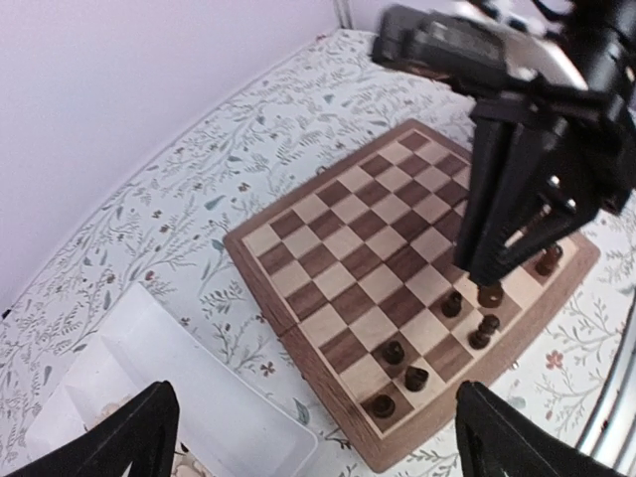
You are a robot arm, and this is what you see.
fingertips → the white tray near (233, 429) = 22.3 cm
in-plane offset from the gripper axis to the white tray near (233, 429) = left 7.4 cm, down 18.5 cm
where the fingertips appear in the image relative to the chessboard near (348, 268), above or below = below
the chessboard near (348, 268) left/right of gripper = right
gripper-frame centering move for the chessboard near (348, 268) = right 2.9 cm, down 7.4 cm
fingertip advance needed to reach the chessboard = 20.3 cm
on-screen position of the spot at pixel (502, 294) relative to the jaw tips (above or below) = above
